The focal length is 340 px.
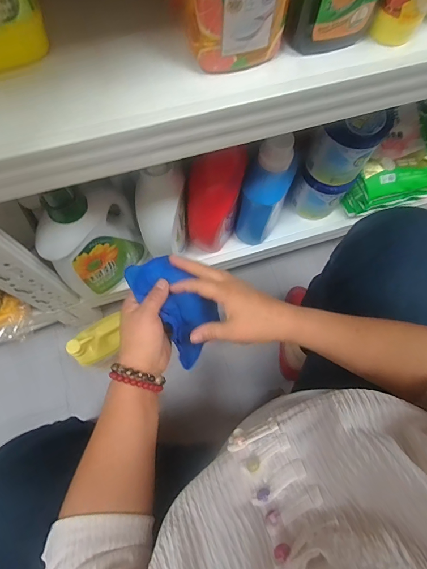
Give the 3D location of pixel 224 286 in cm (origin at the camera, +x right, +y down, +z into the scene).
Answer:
(1.3, 0.2, 40.7)

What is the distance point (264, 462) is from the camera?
30.7 cm

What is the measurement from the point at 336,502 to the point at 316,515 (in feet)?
0.056

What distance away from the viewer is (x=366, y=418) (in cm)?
29.0

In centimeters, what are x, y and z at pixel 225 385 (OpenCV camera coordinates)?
(3.0, 25.3, 85.8)

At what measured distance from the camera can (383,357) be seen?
14.49 inches

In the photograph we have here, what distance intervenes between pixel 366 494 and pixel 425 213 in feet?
1.366

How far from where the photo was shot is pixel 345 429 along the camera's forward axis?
0.274 metres

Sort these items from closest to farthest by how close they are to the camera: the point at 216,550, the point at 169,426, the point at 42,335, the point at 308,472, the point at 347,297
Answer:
the point at 216,550
the point at 308,472
the point at 347,297
the point at 169,426
the point at 42,335

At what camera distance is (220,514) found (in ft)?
0.919

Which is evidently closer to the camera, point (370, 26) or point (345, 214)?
point (370, 26)

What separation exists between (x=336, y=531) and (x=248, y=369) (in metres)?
0.659

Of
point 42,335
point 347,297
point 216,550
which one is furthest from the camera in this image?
point 42,335

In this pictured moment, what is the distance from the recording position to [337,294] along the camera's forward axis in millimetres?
580

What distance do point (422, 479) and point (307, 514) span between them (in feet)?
0.302

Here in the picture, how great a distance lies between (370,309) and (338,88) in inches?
12.64

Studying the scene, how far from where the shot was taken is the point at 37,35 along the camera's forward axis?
1.107ft

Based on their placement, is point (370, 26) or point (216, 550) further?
point (370, 26)

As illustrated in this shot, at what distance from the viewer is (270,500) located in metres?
0.279

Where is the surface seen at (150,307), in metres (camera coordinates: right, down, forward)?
(-0.076, 0.028, 0.416)

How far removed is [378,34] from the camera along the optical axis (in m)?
0.375

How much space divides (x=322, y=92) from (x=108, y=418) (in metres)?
0.493

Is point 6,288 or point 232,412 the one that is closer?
point 6,288
